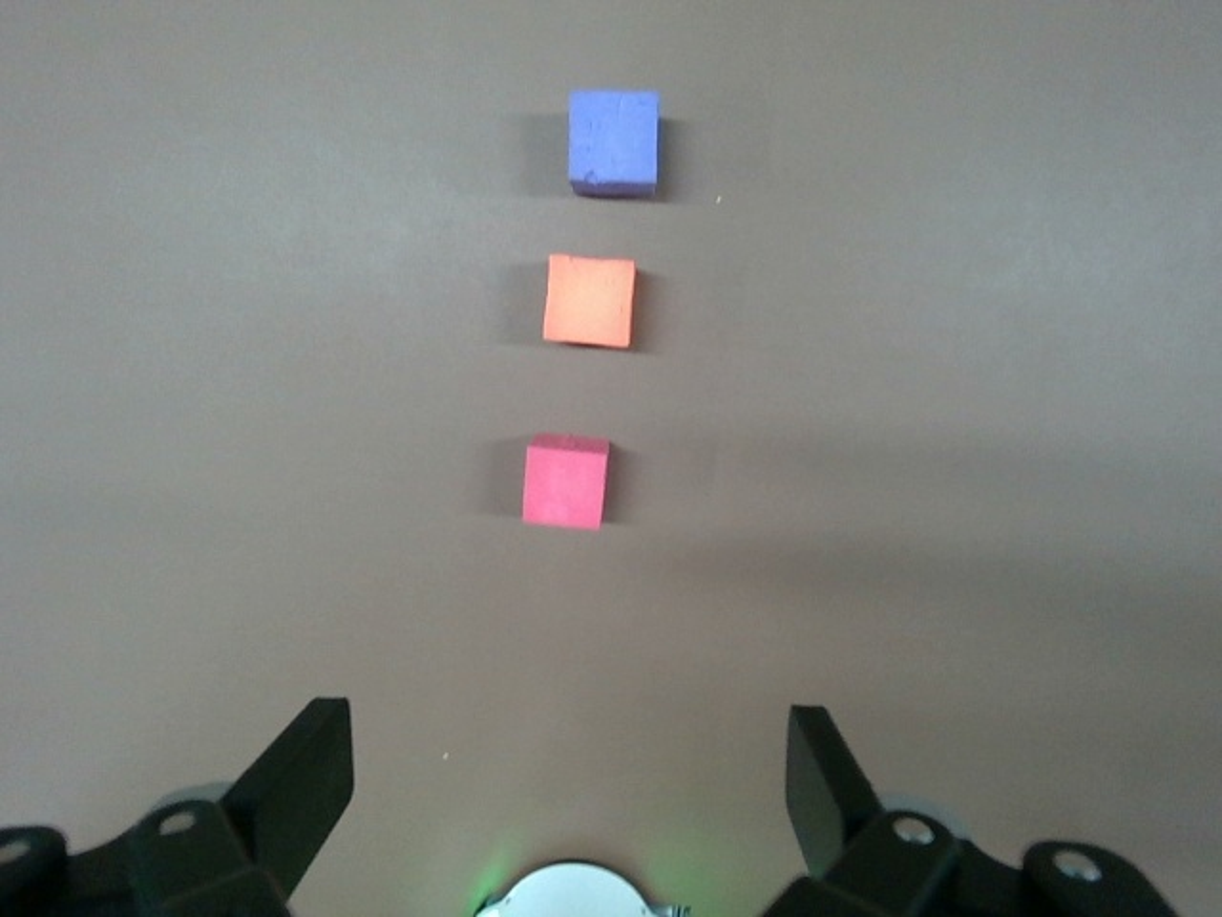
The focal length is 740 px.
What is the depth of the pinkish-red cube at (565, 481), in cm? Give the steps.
Physical size ≈ 5.9 cm
Opposite edges: (526, 477), (604, 485)
Size in the image = √((604 − 526)² + (485 − 477)²) = 78 px
Depth = focal length × physical size ÷ size in the image = 740 × 5.9 ÷ 78 = 56.0 cm
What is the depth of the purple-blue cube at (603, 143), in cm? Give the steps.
Physical size ≈ 6.0 cm
Opposite edges: (569, 143), (657, 143)
Size in the image = 657 − 569 = 88 px
Depth = focal length × physical size ÷ size in the image = 740 × 6.0 ÷ 88 = 50.5 cm
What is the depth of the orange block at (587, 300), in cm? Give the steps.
Physical size ≈ 6.1 cm
Opposite edges: (546, 297), (631, 305)
Size in the image = √((631 − 546)² + (305 − 297)²) = 85 px
Depth = focal length × physical size ÷ size in the image = 740 × 6.1 ÷ 85 = 53.1 cm
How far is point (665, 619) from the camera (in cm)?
64.0
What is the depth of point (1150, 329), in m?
0.584
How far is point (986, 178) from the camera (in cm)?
56.3
